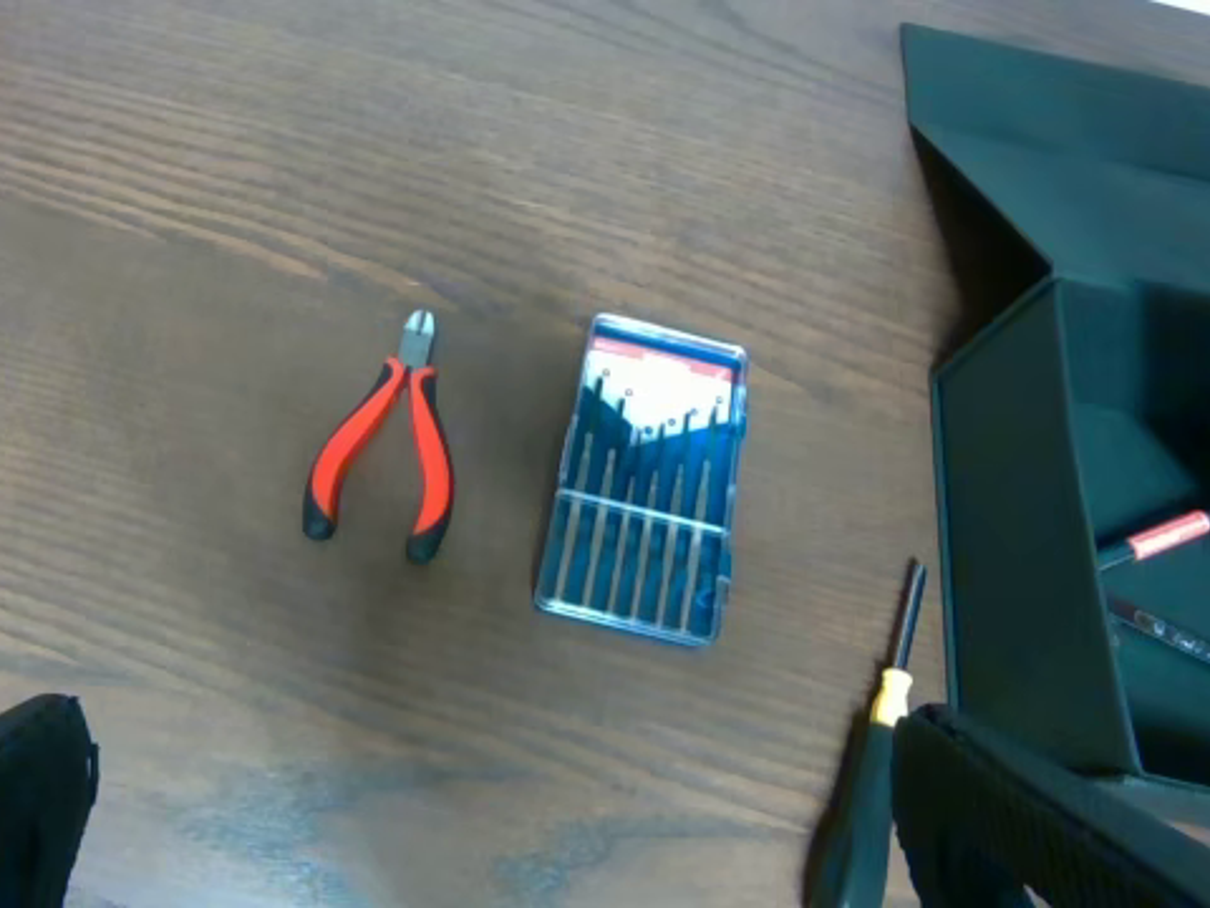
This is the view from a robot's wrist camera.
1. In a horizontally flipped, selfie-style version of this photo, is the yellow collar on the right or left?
Left.
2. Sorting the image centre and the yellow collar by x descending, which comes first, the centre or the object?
The object.
